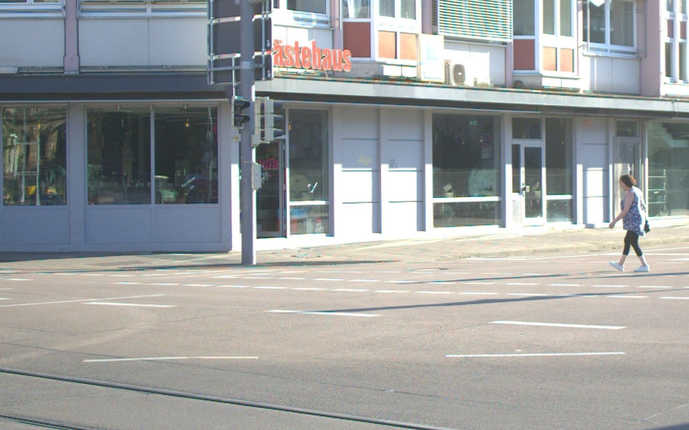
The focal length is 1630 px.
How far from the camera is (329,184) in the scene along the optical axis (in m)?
37.2

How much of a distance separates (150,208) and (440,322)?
61.6 ft

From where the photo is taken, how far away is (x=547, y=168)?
158ft

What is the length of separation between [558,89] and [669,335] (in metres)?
27.9

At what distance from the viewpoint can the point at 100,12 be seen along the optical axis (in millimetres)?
34576

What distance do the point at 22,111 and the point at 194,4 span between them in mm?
4392

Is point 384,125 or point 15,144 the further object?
point 384,125

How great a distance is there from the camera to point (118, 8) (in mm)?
34566

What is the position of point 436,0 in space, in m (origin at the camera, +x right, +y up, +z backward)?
(2.23, 5.16, -39.45)

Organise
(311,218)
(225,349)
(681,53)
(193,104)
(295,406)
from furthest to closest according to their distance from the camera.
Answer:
1. (681,53)
2. (311,218)
3. (193,104)
4. (225,349)
5. (295,406)

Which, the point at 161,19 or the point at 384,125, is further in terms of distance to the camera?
the point at 384,125

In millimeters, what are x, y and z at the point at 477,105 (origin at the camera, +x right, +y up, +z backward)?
(3242, 2667, -39752)

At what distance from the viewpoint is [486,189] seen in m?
43.3

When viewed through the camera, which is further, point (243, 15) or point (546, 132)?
point (546, 132)

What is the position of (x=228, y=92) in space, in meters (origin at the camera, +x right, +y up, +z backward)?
(-2.43, 2.55, -34.07)

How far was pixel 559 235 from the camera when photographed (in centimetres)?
4200

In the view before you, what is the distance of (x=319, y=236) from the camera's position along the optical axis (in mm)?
36842

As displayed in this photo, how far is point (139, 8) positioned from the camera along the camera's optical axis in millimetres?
34578

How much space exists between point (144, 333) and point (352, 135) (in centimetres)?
2162

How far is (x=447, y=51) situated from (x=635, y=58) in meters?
10.3

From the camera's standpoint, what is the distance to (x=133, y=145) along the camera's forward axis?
40.0m

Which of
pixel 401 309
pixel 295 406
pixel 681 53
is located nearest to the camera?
pixel 295 406

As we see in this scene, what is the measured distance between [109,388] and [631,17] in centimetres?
3783
